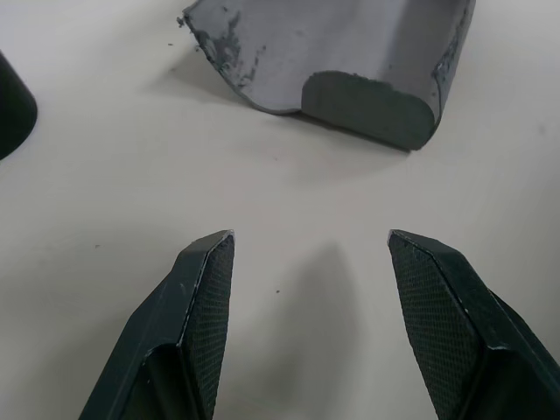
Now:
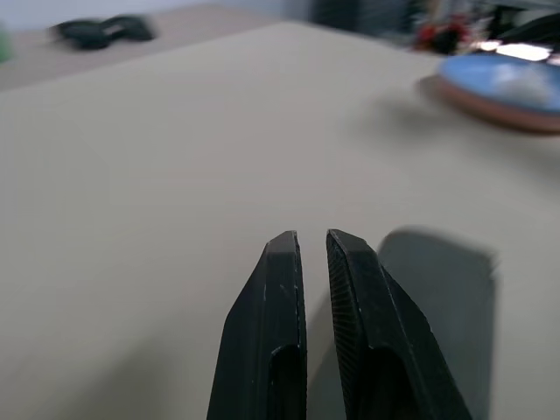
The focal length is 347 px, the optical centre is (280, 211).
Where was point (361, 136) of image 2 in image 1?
out of view
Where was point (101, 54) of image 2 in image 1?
out of view
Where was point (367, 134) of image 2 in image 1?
out of view
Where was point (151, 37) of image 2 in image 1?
out of view
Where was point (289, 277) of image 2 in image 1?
on the gripper
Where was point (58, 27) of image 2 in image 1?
out of view
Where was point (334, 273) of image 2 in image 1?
on the gripper
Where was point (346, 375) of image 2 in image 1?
on the gripper
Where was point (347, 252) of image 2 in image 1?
on the gripper
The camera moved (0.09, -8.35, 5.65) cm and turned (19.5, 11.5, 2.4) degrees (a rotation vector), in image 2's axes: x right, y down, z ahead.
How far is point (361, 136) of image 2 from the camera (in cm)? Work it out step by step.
Match in image 1: out of view, so can't triangulate
Estimated depth ≈ 31.7 cm
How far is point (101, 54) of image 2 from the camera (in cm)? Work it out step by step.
Match in image 1: out of view, so can't triangulate
Estimated depth ≈ 44.7 cm
